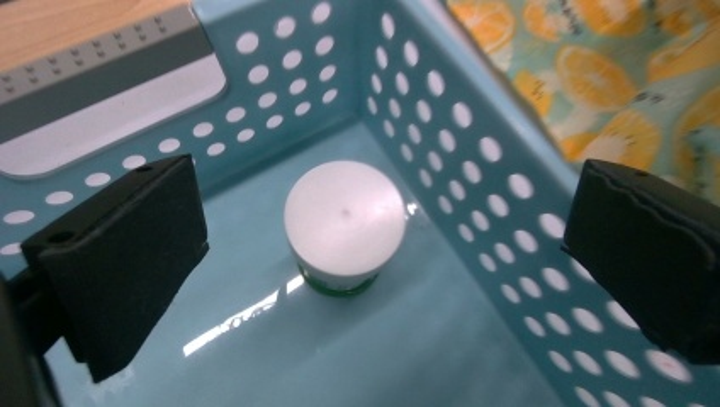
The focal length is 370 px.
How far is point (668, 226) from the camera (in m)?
0.06
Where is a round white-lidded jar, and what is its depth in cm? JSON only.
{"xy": [343, 206], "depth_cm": 12.2}
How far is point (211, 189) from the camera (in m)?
0.18
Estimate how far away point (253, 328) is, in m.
0.16
